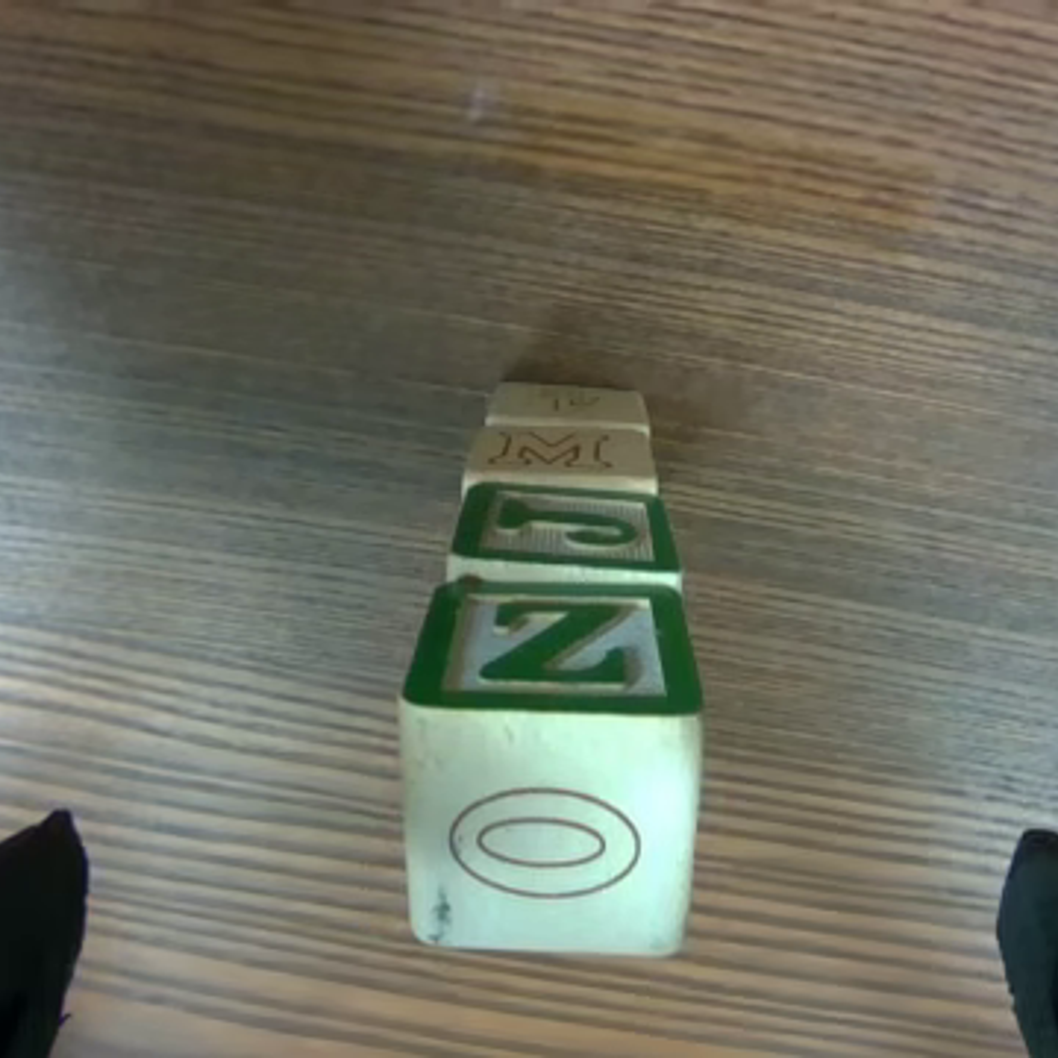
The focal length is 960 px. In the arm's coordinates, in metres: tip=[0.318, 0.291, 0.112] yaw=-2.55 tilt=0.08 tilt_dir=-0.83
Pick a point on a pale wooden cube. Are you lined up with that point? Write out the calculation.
Pale wooden cube: at (548, 692)
Where the gripper would land: (541, 865)
Gap right in the picture ≈ 0.001 m
Gap up in the picture ≈ 0.017 m
Picture right, in the arm's axes = (cos(yaw), sin(yaw)) = (cos(-2.55), sin(-2.55)) = (-0.830, -0.558)
Picture up, in the arm's axes = (-sin(yaw), cos(yaw)) = (0.558, -0.830)
Move = gap right · picture right + gap up · picture up = 0.001 · (-0.830, -0.558) + 0.017 · (0.558, -0.830) = (0.009, -0.015) m
New position = tip + move = (0.318, 0.291) + (0.009, -0.015) = (0.327, 0.276) m
Length of the move = √(0.009² + (-0.015)²) = 0.017 m
Lined up (within 0.02 m)? 0.017 < 0.02, so yes
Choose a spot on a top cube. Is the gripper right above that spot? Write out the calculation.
Top cube: at (524, 407)
Where the gripper would land: (541, 865)
Gap right in the picture ≈ -0.005 m
Gap up in the picture ≈ 0.024 m
Picture right, in the arm's axes = (cos(yaw), sin(yaw)) = (cos(-2.55), sin(-2.55)) = (-0.830, -0.558)
Picture up, in the arm's axes = (-sin(yaw), cos(yaw)) = (0.558, -0.830)
Move = gap right · picture right + gap up · picture up = -0.005 · (-0.830, -0.558) + 0.024 · (0.558, -0.830) = (0.018, -0.017) m
New position = tip + move = (0.318, 0.291) + (0.018, -0.017) = (0.336, 0.274) m
Length of the move = √(0.018² + (-0.017)²) = 0.025 m
Lined up (within 0.02 m)? 0.025 ≥ 0.02, so no
